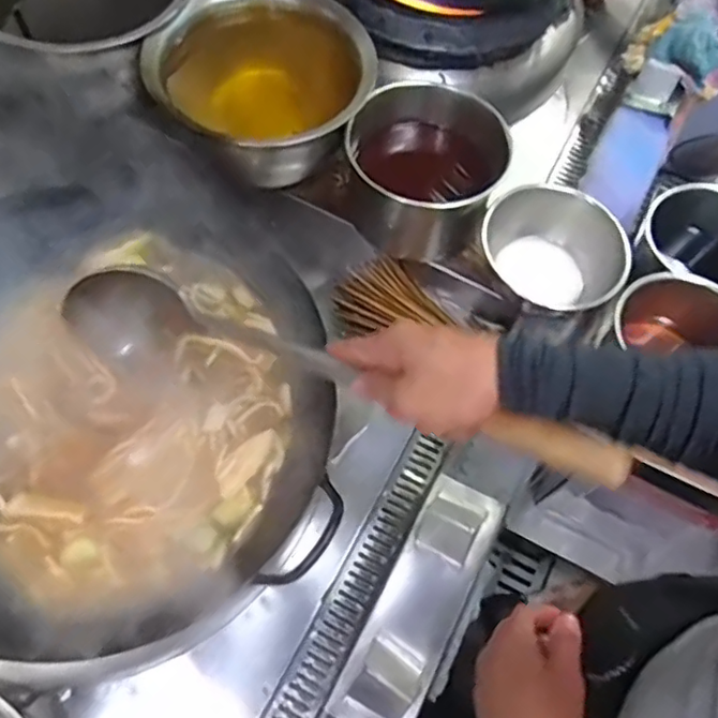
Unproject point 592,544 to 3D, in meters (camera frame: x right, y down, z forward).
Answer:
(0.447, 0.356, 1.205)

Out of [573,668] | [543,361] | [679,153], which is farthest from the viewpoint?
[679,153]

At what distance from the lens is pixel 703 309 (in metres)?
0.758

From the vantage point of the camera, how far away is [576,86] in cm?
103.9

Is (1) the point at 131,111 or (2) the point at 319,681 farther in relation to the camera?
(1) the point at 131,111

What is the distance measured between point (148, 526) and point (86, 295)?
0.806 feet

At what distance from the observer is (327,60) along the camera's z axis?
0.780 metres

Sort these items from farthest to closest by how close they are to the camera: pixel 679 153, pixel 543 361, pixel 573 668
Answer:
pixel 679 153 → pixel 573 668 → pixel 543 361

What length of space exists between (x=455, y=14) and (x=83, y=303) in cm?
62.1

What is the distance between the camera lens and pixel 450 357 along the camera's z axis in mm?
413

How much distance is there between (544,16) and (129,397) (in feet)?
2.602

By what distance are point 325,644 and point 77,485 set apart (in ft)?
0.991

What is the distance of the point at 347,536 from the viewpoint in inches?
28.27

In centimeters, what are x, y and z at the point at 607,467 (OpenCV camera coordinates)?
(15.9, 7.0, 40.2)

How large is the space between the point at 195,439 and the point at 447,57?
642 millimetres

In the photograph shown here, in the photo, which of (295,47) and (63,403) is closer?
(63,403)

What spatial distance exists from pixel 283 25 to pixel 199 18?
0.100 m

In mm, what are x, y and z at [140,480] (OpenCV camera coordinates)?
(-204, 114, 588)

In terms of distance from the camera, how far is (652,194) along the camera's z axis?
93.1 centimetres

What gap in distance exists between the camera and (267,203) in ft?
2.869

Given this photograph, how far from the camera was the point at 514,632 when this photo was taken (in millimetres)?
527

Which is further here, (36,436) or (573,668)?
(36,436)

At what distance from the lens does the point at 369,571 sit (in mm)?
696
